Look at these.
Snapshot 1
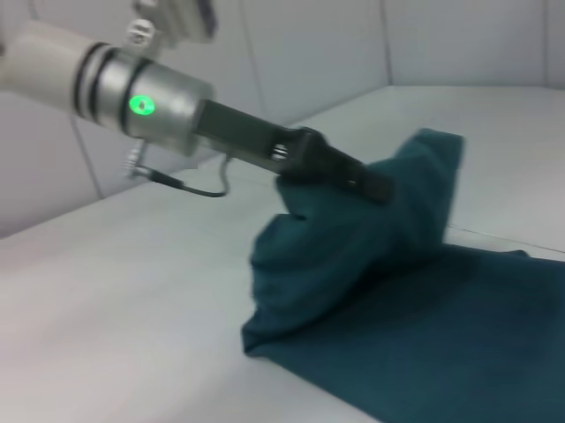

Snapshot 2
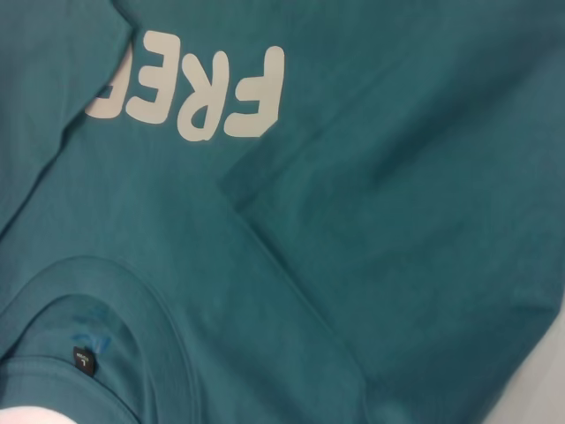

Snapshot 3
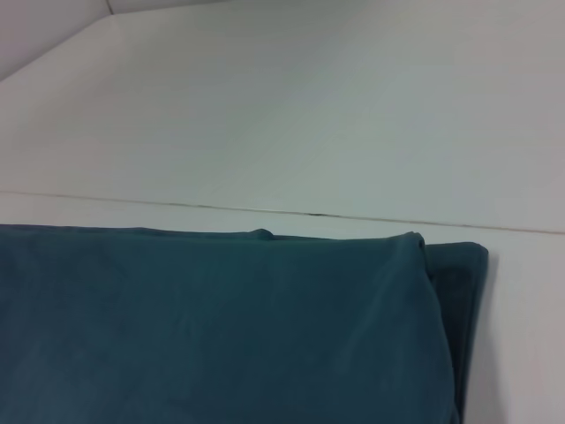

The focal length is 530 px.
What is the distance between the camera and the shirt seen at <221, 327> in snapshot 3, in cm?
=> 35.4 cm
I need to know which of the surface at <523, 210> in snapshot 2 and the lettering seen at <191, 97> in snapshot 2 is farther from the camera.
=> The lettering seen at <191, 97> in snapshot 2
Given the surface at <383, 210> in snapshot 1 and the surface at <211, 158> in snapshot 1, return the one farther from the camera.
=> The surface at <211, 158> in snapshot 1
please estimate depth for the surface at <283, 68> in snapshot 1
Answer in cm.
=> 113.0 cm
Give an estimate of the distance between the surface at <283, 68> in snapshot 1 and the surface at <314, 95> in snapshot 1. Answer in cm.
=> 10.4 cm
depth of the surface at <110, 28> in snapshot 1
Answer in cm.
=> 90.3 cm
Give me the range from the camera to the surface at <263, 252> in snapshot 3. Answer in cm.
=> 40.7 cm
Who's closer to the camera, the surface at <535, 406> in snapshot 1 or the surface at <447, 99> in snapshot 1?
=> The surface at <535, 406> in snapshot 1
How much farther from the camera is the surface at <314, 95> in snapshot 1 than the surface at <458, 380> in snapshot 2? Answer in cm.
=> 98.0 cm
